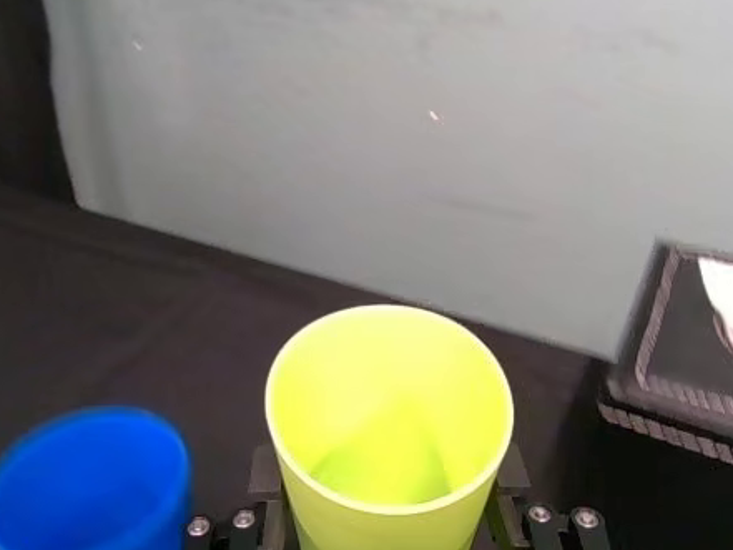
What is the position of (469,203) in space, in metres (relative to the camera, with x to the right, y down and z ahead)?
(0.105, -0.074, 0.678)

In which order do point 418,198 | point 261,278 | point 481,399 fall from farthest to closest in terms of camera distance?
1. point 418,198
2. point 261,278
3. point 481,399

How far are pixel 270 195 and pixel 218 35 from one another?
7.63 inches

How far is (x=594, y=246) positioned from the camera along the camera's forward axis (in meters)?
0.635

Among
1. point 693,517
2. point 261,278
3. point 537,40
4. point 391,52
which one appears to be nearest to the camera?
point 693,517

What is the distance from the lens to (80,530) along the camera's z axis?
0.242 meters

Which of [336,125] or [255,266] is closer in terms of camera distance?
[255,266]

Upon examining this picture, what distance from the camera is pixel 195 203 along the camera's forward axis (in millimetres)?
878

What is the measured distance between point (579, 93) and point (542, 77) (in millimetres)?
35

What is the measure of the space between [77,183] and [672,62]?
2.711 feet

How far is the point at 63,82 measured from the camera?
892 millimetres

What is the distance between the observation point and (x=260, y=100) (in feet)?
2.446

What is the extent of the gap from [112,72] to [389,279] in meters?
0.454

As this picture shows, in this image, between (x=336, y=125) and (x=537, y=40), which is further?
(x=336, y=125)

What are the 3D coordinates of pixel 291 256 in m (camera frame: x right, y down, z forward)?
(-0.096, -0.024, 0.837)

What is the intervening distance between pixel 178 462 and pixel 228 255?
285 mm

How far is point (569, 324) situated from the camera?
0.689m

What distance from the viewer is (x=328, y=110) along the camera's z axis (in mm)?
707

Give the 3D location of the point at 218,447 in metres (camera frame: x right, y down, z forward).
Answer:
(-0.075, 0.088, 0.330)

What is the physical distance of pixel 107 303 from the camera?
0.437 metres

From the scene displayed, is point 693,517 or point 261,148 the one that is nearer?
point 693,517

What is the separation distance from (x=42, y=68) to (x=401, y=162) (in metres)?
0.428

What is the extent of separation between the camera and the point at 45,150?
774 millimetres
